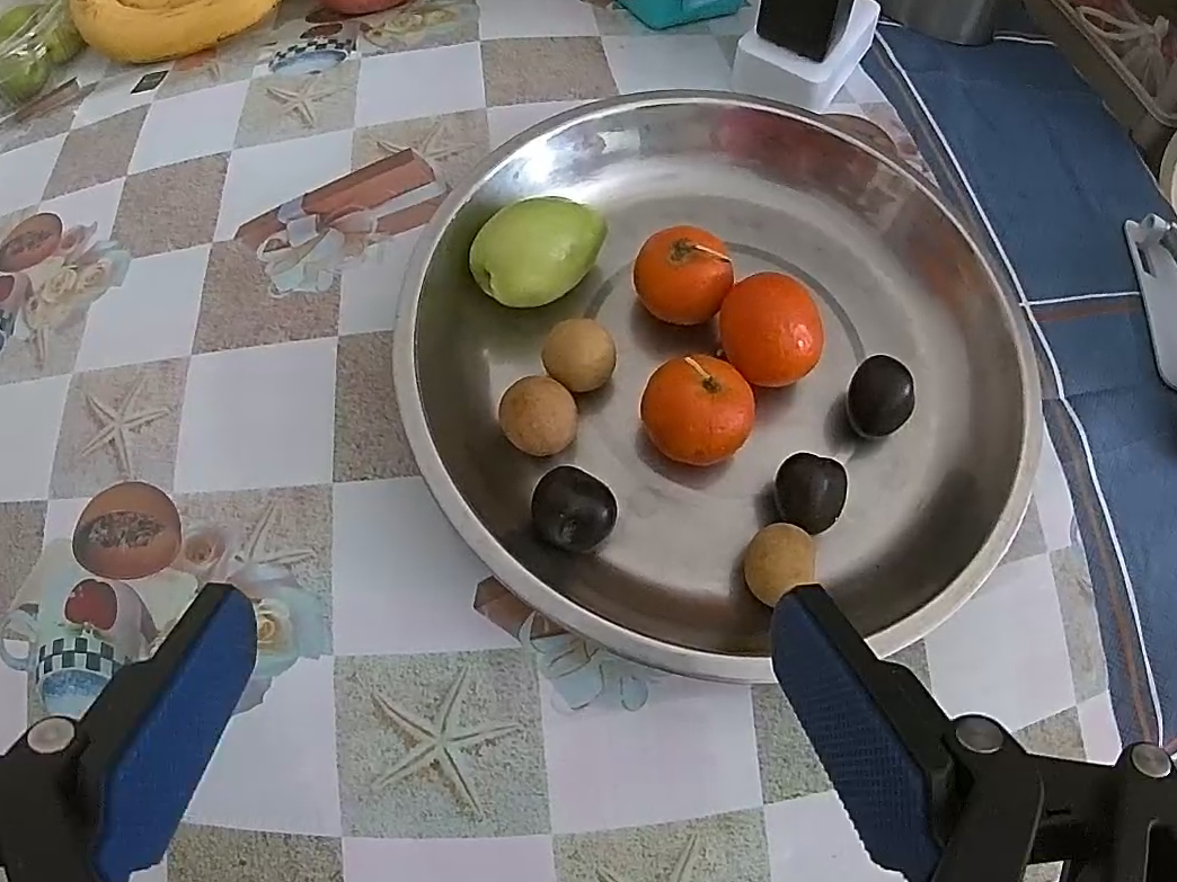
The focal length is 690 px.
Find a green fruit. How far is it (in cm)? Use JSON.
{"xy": [533, 250], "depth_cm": 24.2}
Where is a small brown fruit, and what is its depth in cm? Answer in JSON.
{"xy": [533, 408], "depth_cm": 22.7}
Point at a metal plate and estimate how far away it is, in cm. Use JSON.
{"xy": [796, 195], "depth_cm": 27.7}
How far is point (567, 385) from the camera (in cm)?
24.1
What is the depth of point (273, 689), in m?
0.210
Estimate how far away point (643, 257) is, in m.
0.247
